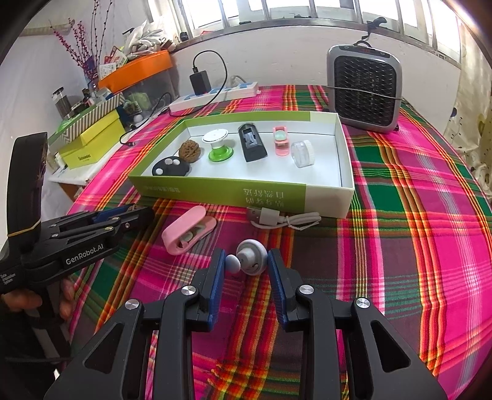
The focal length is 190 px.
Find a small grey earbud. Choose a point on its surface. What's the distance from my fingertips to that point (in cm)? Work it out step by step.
Where the fingertips would meet: pixel (246, 258), depth ≈ 12.9 cm
Small grey earbud: pixel (252, 260), depth ≈ 11.9 cm
Ahead = object depth - fingertip depth = 11.9 - 12.9 = -1.0 cm
Right of the fingertips ≈ 0.4 cm
Down from the fingertips ≈ -0.2 cm
Distance = sqrt(ahead^2 + right^2 + down^2) = sqrt((-1.0)^2 + 0.4^2 + (-0.2)^2) = 1.1 cm
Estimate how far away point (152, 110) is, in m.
0.530
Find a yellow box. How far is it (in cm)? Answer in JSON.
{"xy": [92, 145], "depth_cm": 36.4}
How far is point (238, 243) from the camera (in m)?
0.153
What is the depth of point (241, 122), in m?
0.259
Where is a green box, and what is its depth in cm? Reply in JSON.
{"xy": [215, 191], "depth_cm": 16.7}
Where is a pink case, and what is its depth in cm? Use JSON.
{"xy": [188, 234], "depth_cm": 15.2}
